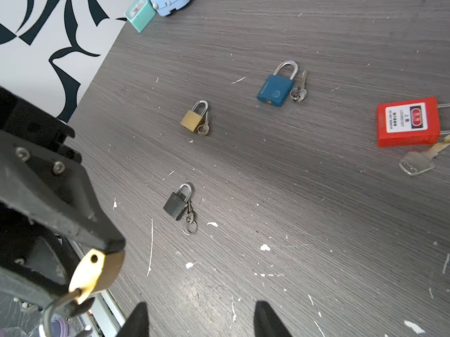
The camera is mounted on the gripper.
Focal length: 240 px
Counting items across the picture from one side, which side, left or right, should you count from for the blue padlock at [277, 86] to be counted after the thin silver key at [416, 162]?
Right.
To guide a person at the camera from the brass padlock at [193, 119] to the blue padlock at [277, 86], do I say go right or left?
Right.
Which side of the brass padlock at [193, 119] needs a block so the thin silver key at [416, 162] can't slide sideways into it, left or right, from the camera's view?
Right.
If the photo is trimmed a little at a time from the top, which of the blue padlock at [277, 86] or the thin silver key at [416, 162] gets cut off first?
The blue padlock.
